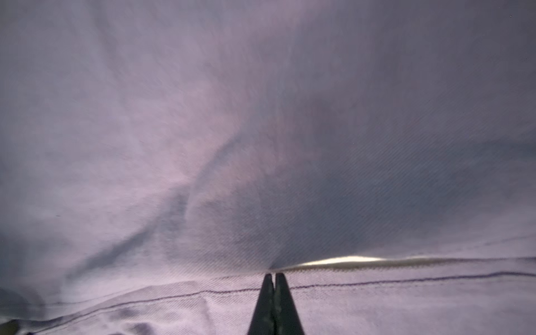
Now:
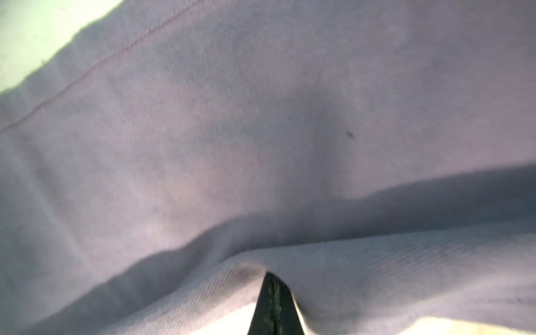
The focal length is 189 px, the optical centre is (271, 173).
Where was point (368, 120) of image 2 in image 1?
out of view
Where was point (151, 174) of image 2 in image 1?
[200, 29]
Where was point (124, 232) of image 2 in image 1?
[164, 97]
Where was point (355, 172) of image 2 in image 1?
[411, 29]
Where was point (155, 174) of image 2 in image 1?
[204, 30]
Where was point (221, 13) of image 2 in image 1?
out of view
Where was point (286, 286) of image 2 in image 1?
on the gripper
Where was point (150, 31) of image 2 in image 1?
out of view
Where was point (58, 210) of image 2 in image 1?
[101, 70]
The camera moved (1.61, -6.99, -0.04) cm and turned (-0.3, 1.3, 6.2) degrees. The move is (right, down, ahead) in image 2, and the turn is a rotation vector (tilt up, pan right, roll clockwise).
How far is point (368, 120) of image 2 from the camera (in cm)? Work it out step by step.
Match in image 1: out of view, so can't triangulate
Estimated depth ~ 8.3 cm
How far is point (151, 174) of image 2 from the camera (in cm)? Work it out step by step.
Match in image 1: (200, 29)
Lens distortion: small, but non-square pixels can throw off triangulation
Estimated depth ~ 10.2 cm
